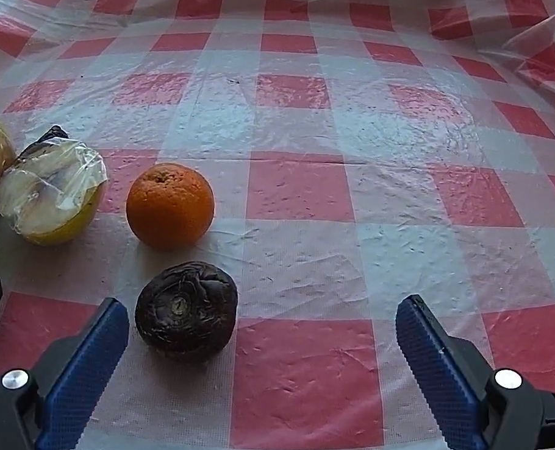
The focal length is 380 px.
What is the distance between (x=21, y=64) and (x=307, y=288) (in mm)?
394

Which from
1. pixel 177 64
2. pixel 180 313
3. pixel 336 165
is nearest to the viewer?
pixel 180 313

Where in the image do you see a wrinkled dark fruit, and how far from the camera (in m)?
[186,309], 0.128 m

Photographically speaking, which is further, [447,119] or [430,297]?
[447,119]

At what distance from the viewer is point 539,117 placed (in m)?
0.299

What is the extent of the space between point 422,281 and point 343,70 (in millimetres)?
220

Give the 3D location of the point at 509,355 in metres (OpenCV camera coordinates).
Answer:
(0.106, 0.061, 0.141)

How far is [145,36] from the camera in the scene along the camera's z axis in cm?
36.4

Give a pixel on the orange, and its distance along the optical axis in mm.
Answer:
(170, 206), 154 mm

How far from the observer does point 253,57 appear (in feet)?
1.057

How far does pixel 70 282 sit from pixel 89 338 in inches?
3.27

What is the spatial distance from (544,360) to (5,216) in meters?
0.266

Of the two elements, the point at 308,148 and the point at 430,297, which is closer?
the point at 430,297

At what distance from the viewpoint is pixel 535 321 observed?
152 mm

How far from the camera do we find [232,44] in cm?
34.4

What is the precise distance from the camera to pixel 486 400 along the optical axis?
0.066 m

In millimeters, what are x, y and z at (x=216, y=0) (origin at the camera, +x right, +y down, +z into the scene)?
(-75, -283, 410)

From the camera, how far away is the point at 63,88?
27.9cm

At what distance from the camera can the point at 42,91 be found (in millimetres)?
276
